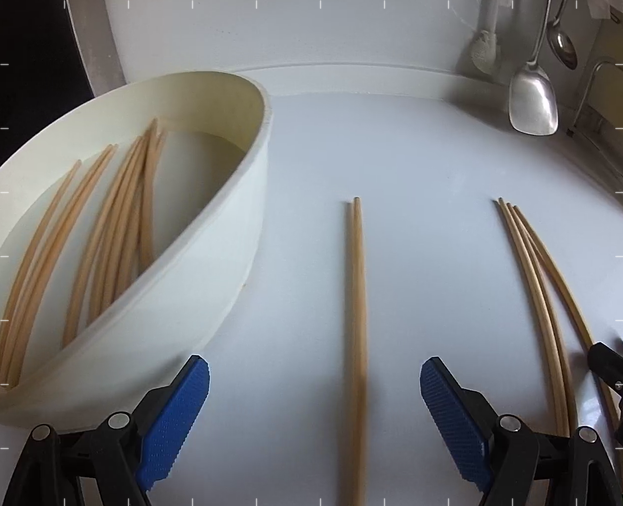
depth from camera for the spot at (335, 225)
19.6 cm
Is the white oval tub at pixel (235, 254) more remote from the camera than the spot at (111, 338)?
yes
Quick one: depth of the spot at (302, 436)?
11.5 cm
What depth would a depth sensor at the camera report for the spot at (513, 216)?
19.6 cm
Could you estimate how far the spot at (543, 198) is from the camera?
22.2 cm
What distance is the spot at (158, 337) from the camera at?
8.9 cm
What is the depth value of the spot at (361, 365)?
13.6 cm
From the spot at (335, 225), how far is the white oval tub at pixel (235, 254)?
9.0 cm
